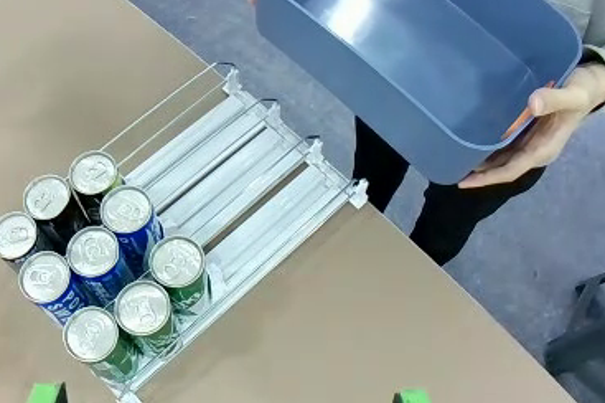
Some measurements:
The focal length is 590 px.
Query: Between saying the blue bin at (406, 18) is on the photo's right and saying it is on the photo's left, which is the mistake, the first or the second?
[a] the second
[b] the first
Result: [a]
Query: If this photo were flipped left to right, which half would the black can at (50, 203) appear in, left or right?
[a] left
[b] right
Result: [b]
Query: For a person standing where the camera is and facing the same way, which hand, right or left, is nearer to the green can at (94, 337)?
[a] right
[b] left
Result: [b]
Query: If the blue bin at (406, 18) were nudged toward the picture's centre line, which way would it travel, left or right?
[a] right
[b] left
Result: [b]
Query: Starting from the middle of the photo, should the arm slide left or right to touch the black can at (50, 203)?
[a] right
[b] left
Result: [b]
